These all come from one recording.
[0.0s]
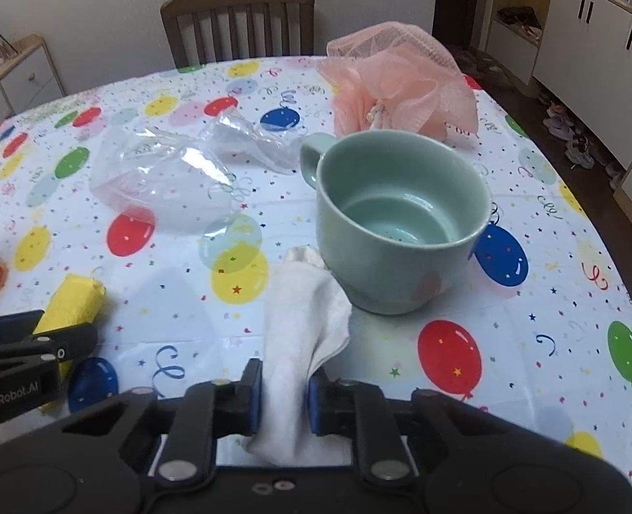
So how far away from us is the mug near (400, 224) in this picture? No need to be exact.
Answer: About 22cm from the camera.
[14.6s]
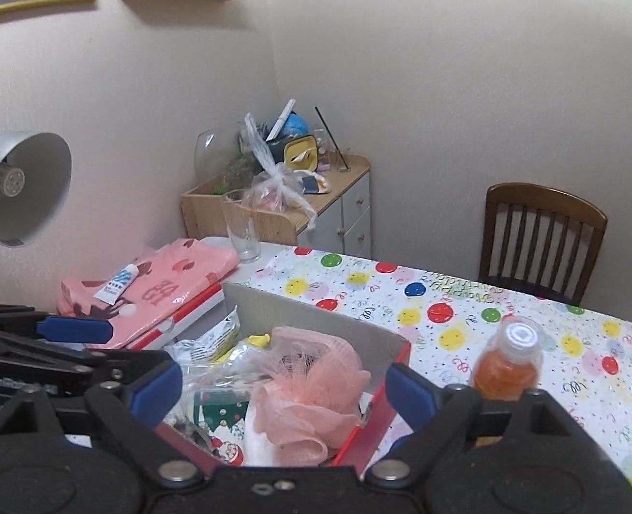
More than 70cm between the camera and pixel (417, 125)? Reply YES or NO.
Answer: YES
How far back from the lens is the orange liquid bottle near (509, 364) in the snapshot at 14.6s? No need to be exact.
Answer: Around 25cm.
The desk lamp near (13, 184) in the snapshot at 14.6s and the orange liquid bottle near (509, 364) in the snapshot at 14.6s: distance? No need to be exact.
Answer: I get 52cm.
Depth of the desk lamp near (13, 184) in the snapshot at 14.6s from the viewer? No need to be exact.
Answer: Somewhere near 29cm.
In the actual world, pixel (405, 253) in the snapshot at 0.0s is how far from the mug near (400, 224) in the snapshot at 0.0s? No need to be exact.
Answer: Estimated: 9cm.
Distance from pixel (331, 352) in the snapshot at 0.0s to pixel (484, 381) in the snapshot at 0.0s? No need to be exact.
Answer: It's about 10cm.
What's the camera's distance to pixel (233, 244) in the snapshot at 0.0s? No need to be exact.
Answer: The camera is 23cm from pixel (233, 244) in the snapshot at 0.0s.
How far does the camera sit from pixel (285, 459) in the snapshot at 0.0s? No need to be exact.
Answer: Looks like 11cm.
